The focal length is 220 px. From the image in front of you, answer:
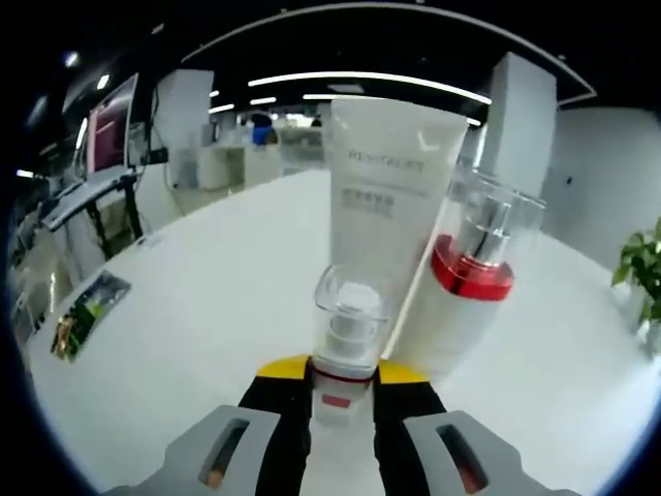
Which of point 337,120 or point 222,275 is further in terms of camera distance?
point 222,275

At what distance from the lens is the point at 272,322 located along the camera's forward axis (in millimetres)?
202

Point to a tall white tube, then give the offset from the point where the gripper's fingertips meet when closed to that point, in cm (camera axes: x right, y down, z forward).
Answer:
[387,207], offset (0.7, -7.6, -4.1)

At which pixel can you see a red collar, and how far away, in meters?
[470, 289], 0.077 meters

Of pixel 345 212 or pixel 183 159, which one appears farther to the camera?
pixel 183 159

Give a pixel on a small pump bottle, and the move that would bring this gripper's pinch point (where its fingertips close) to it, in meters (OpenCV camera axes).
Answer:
(347,331), offset (-0.010, -0.029, -0.050)

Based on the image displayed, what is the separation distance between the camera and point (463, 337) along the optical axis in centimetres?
8.6

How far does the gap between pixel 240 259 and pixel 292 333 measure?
149 mm

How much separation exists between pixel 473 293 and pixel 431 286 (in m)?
0.019

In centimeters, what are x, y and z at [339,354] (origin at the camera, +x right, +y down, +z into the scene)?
(-0.2, 3.8, 8.1)

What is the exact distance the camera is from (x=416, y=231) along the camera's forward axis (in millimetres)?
88

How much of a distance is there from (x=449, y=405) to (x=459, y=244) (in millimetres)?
147

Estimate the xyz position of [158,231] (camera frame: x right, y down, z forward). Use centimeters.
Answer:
(-37.8, -5.4, 32.5)

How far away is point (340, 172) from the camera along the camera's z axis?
90 millimetres

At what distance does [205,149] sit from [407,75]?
13.374 feet

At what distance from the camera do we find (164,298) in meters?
0.196

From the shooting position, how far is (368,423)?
127mm

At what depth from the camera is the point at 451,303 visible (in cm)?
8.2

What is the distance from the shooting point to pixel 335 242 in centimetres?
10.6

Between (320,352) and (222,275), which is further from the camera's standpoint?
(222,275)
